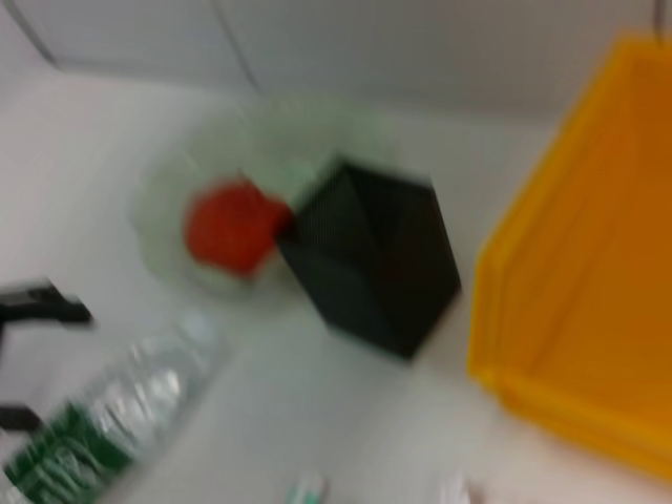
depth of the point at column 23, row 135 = 79.1 cm.
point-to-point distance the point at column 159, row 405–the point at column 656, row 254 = 34.4 cm.
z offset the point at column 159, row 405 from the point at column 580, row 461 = 10.2 cm.
